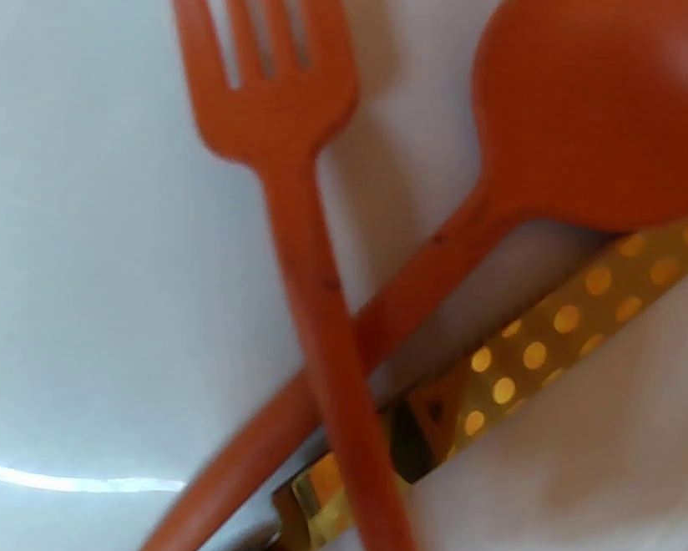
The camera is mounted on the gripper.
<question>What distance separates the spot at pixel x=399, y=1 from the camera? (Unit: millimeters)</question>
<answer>The depth is 75 mm.</answer>
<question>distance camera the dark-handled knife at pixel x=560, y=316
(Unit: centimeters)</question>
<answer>It's roughly 8.2 cm from the lens.</answer>
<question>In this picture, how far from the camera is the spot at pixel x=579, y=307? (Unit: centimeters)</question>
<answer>Its depth is about 8.1 cm.</answer>
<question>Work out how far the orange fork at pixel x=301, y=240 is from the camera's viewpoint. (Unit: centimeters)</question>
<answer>I'd say 7.3 cm.</answer>
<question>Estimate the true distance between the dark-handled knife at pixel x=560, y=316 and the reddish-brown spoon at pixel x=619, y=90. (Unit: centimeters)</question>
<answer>Roughly 3.6 cm.</answer>
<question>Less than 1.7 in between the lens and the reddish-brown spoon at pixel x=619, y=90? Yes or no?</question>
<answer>no</answer>
